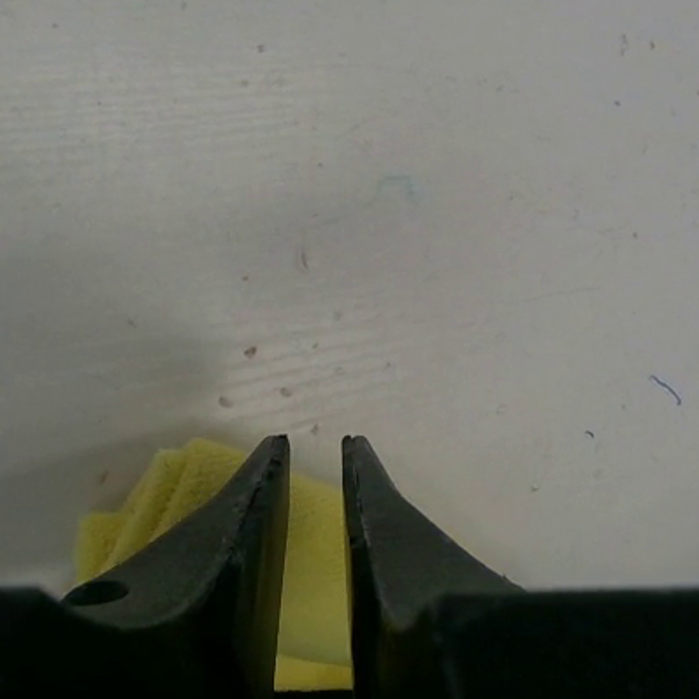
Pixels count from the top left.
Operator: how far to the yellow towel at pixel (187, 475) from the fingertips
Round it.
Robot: My estimate: 2 inches.
